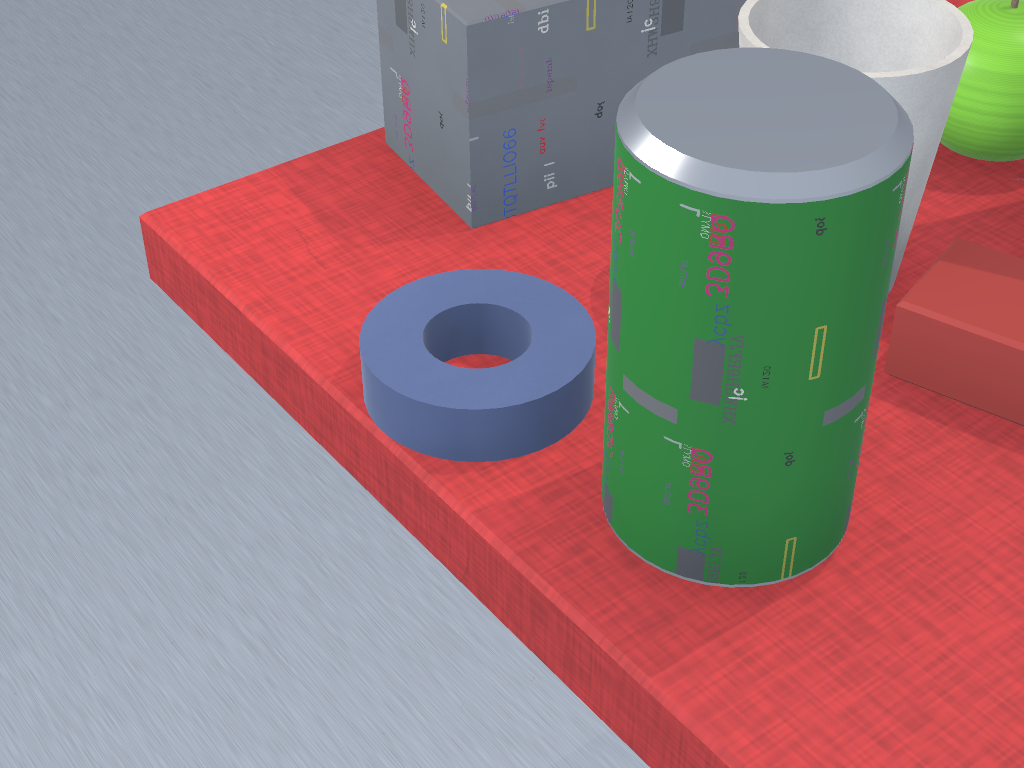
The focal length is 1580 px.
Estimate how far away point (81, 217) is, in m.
2.106
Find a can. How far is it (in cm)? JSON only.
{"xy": [746, 308], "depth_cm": 34.5}
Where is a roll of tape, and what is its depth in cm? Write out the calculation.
Pixel: (482, 398)
Edge pixels: (361, 365), (594, 365)
Apparent size = 594 - 361 = 233 px
Real size ≈ 6.6 cm
Distance from the camera = focal length × real size / apparent size = 1580 × 6.6 / 233 = 44.8 cm
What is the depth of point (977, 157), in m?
0.560
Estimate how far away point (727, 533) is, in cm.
38.7
